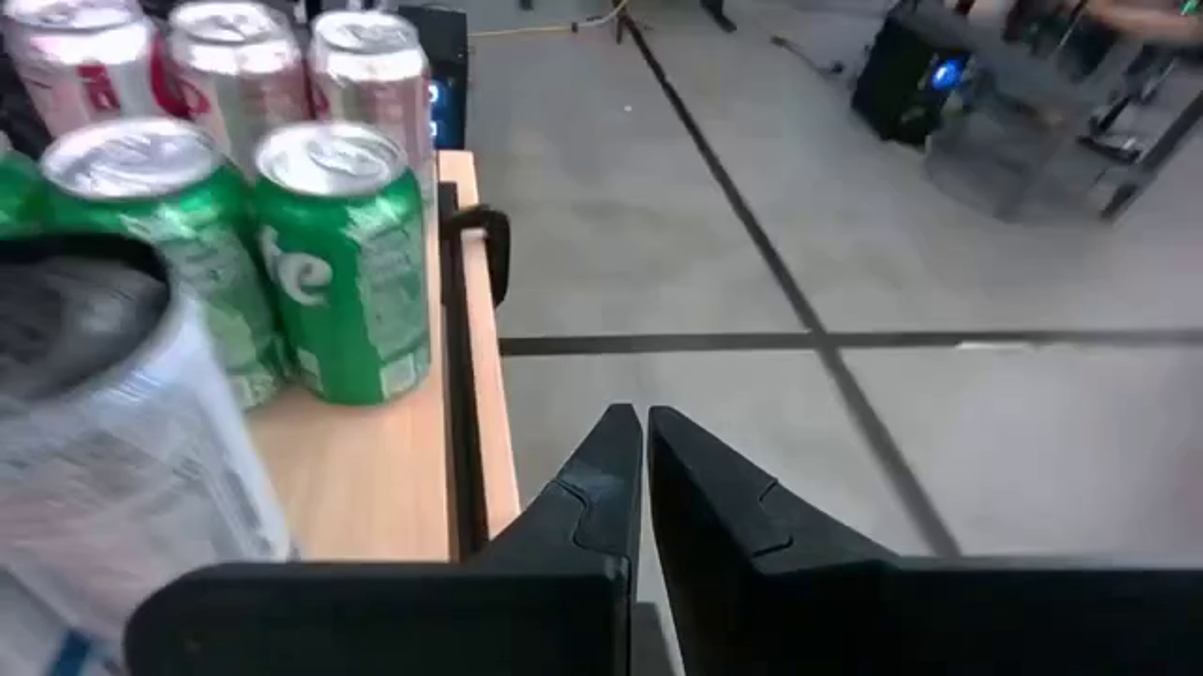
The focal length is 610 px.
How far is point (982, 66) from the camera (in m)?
2.618
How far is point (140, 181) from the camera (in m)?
0.208
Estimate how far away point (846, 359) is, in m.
1.832
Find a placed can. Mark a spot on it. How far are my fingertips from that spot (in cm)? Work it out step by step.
Where the fingertips would meet: pixel (656, 434), depth: about 10.9 cm
Placed can: pixel (369, 68), depth: about 31.8 cm
Ahead = object depth - fingertip depth = 31.8 - 10.9 = 20.9 cm
Right of the fingertips: about -13.0 cm
Down from the fingertips: about -15.6 cm
Total distance = sqrt(ahead^2 + right^2 + down^2) = sqrt(20.9^2 + (-13.0)^2 + (-15.6)^2) = 29.1 cm
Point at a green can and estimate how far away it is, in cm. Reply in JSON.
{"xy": [335, 186], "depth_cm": 22.5}
